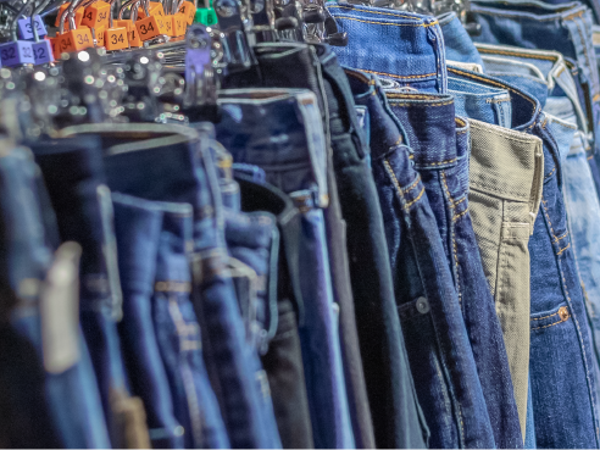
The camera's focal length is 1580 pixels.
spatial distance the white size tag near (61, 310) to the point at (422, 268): 0.43 metres.
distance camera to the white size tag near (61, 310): 1.28 metres.
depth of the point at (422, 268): 1.59 metres.
